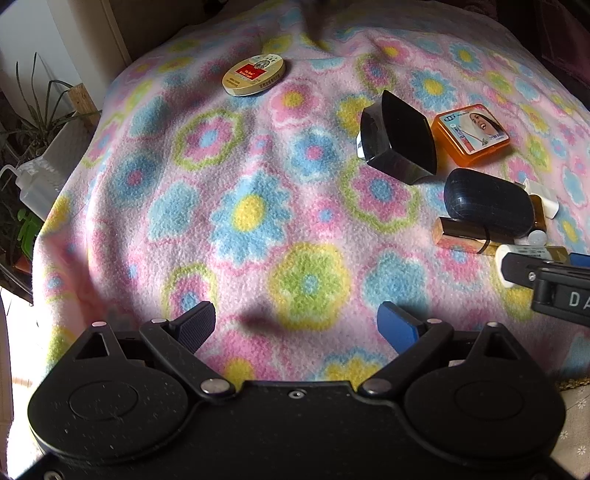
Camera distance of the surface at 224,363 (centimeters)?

15.4 centimeters

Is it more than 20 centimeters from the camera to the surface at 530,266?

No

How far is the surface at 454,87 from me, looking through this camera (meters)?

0.253 meters

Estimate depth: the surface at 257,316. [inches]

6.3 inches

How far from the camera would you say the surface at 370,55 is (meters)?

0.254 meters

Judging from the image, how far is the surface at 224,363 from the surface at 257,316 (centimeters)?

3.8 centimeters

